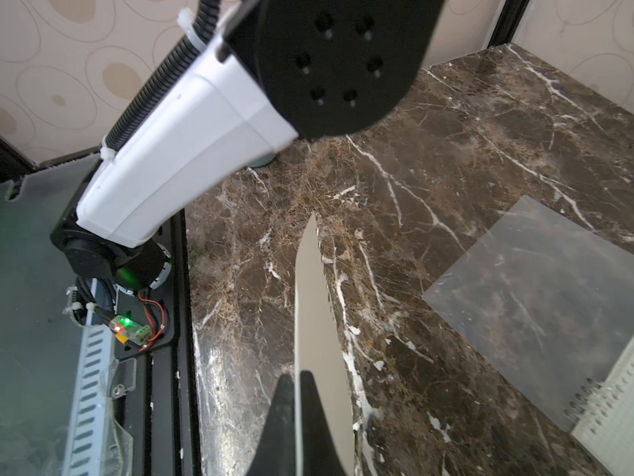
Query: Ranking the point at column 558, row 340 and the point at column 411, row 128 by distance from the camera, which comes out farther?
Result: the point at column 411, row 128
Query: The point at column 558, row 340 is how far from the point at column 7, row 106?
Result: 81.4 cm
Query: Is it the point at column 606, row 416 or the point at column 281, row 405 that's closer to the camera?
Result: the point at column 281, row 405
Query: Depth estimate for the point at column 7, row 106, please.
Result: 39.4 cm
Query: Measure how far the point at column 411, row 128 and the point at column 281, row 405 are from each other.
Result: 47.7 cm
Query: Say the depth of the point at column 305, row 95.
Result: 10.1 cm
